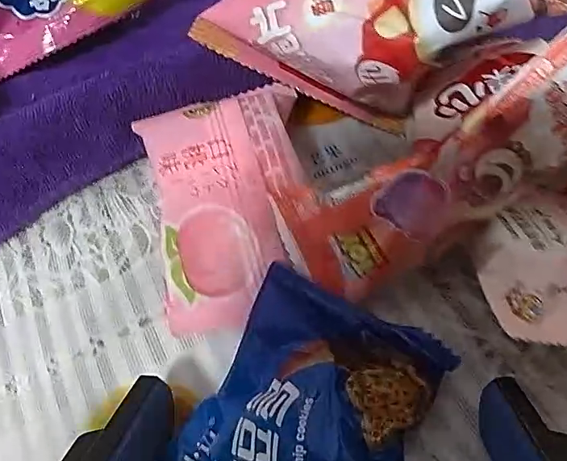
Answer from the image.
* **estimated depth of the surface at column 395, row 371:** 10.7 cm.
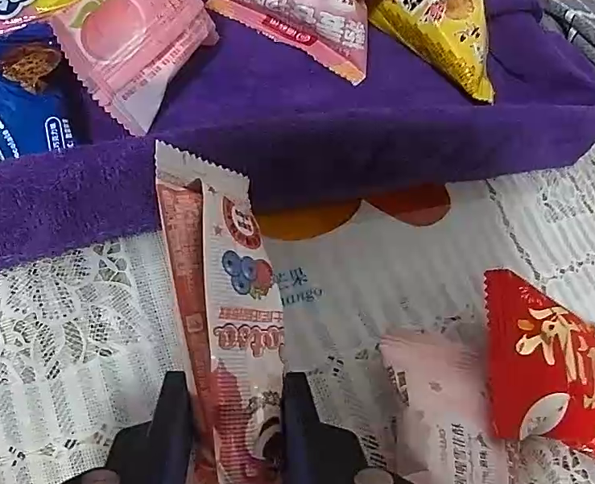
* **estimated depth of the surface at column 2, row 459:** 10.4 cm.
